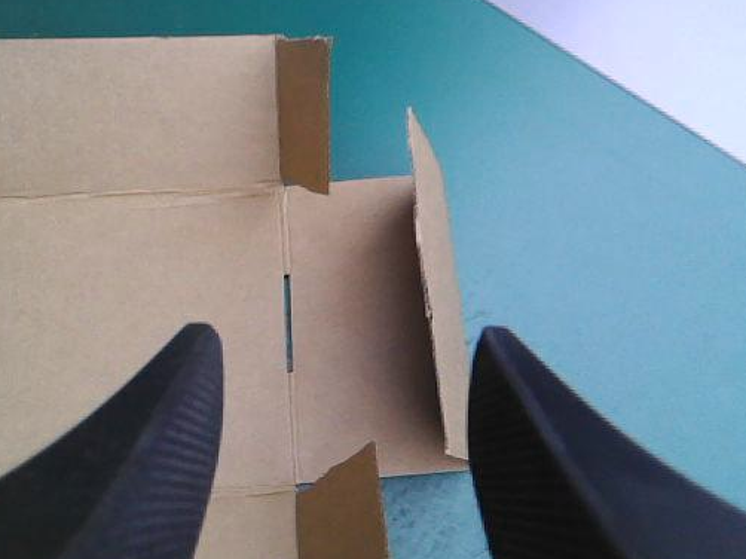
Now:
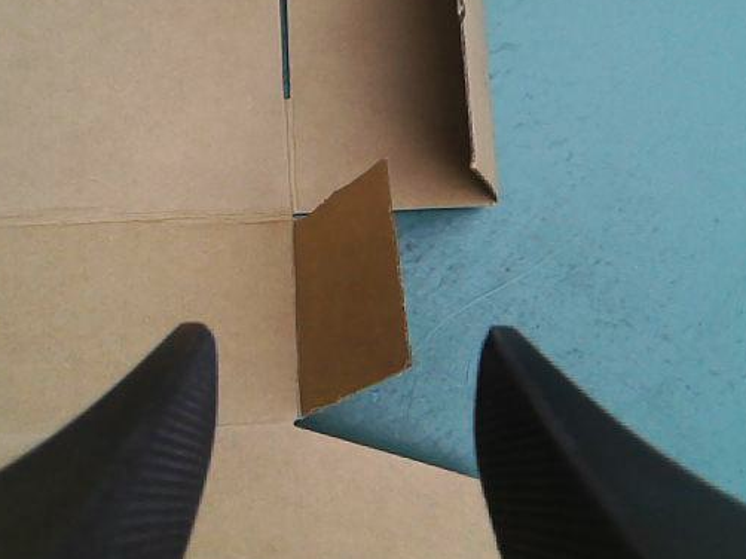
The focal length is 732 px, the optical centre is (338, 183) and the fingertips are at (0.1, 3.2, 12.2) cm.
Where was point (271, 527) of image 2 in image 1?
out of view
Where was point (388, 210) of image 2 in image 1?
[376, 493]
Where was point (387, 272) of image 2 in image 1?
[377, 549]
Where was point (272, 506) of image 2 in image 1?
out of view
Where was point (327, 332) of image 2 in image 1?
out of view
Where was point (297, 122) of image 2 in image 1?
[299, 395]
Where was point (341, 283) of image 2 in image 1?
out of view
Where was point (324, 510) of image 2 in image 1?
out of view
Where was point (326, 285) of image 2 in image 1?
out of view
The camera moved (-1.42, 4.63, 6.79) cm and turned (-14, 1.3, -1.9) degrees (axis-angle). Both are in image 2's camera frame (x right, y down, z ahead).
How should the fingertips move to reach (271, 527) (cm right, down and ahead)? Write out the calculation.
Same point in image 1: out of view, so can't triangulate
Depth by eye ≈ 33.1 cm
Right of the camera ≈ -3.0 cm
Down from the camera ≈ 15.4 cm
From the fingertips = (right, down, depth) − fingertips = (-3.0, 15.4, 33.1) − (0.1, 3.2, 12.2) = (-3.1, 12.2, 20.9) cm
Between the fingers? no
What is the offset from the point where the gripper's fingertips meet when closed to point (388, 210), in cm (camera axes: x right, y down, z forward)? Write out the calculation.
Same point in image 1: (376, 493)
Lens distortion: small
Without the rotation = (376, 493) rotated by (14, -1.3, 1.9) degrees = (351, 299)
Parallax in y = 299 − 210 = 89 px
Pixels from centre = 299 − 183 = 116 px
Depth = (focal length × move down − pixels from centre × move ahead) / parallax = (732 × 4.63 − 116 × 6.79) / 89 = (3389.16 − 787.64) / 89 = 2601.52 / 89 = 29.2 cm
Right of the camera = (x − centre x) × depth / focal length = (388 − 338) × 29.2 / 732 = 2.0 cm
Down from the camera = (y − centre y) × depth / focal length = (210 − 183) × 29.2 / 732 = 1.1 cm
From the fingertips = (right, down, depth) − fingertips = (2.0, 1.1, 29.2) − (0.1, 3.2, 12.2) = (1.9, -2.1, 17.0) cm
Between the fingers? no
